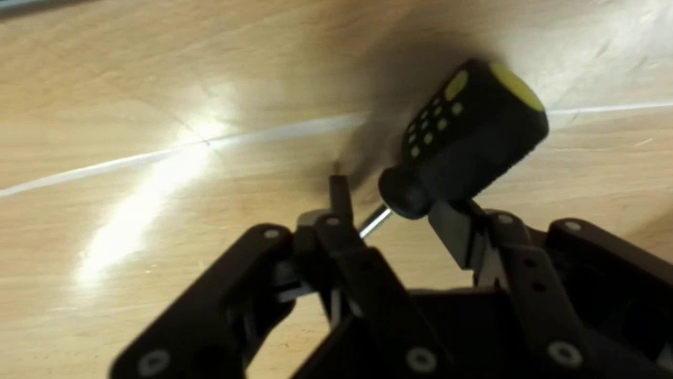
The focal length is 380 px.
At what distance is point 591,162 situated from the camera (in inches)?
7.55

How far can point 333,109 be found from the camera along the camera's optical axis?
16.0cm

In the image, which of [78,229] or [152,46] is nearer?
[152,46]

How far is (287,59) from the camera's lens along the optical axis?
0.479ft

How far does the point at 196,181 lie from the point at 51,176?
61 mm

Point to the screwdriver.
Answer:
[473,137]

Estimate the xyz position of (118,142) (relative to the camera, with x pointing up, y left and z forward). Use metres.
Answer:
(0.018, 0.092, 0.160)

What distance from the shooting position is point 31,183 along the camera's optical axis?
16.9 centimetres

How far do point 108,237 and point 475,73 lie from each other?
184mm

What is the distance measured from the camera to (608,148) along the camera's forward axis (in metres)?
0.187

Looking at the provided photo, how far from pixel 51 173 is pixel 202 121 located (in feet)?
0.238

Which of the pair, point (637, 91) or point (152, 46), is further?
point (637, 91)

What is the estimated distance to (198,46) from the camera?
5.52 inches

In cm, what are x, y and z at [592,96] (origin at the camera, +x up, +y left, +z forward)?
(3.9, -11.1, 16.9)

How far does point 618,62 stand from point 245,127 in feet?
0.517

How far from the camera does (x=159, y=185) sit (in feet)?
0.572

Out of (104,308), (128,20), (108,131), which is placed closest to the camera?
(128,20)

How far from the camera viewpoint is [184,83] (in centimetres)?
14.8
